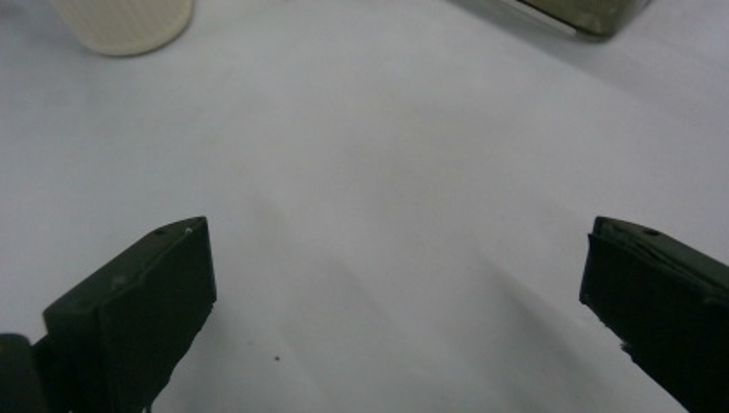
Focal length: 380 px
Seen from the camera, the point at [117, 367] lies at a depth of 5.7 cm.
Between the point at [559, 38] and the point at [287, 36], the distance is 12.8 cm.
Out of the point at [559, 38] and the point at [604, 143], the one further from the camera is the point at [559, 38].
